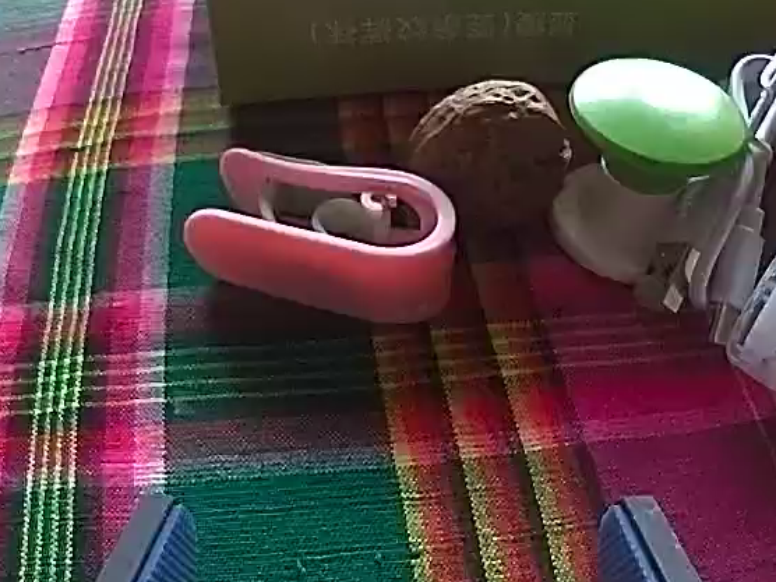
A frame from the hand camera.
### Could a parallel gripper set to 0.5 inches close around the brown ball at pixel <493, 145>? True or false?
false

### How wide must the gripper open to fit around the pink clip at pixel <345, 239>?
1.0 inches

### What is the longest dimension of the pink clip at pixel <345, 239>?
1.8 inches

